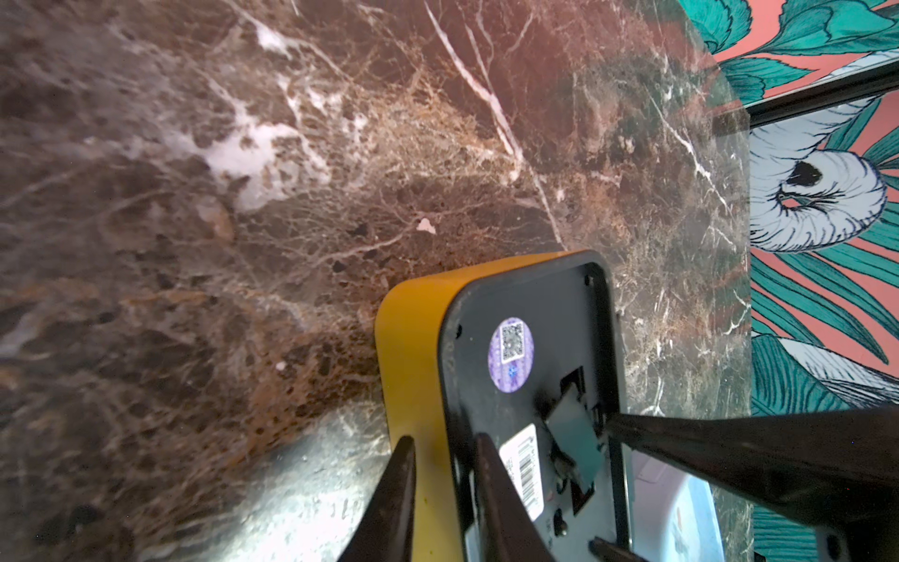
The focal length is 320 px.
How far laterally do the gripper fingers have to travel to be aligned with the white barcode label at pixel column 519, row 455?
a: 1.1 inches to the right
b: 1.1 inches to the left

a

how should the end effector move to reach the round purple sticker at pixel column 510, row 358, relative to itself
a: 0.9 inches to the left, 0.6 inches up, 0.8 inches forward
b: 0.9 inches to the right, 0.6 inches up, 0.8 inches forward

b

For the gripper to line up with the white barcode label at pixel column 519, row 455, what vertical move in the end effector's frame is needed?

0.6 inches down

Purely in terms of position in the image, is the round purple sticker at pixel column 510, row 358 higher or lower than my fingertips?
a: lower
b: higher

b

